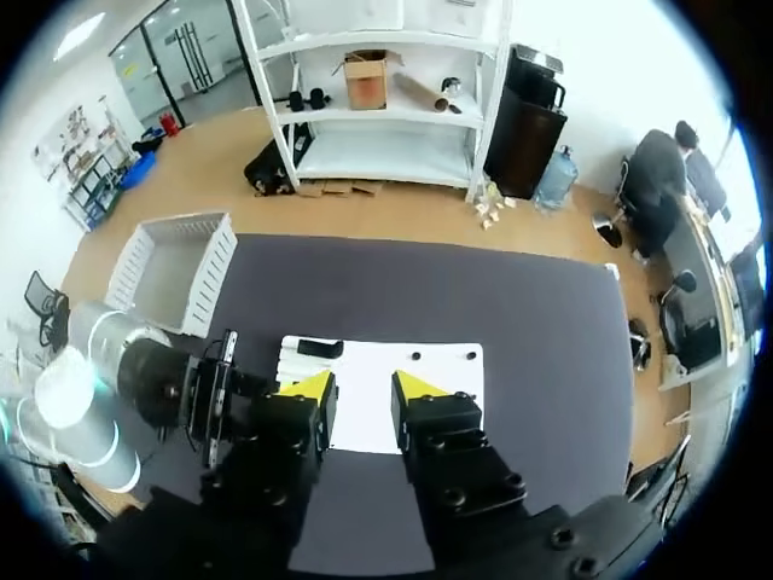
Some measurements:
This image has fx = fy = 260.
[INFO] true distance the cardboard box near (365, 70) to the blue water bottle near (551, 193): 1364 millimeters
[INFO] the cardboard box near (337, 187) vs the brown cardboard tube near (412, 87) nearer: the brown cardboard tube
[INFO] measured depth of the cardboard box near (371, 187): 1521 millimeters
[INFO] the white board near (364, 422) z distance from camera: 306 millimeters
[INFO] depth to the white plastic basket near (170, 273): 454 millimeters
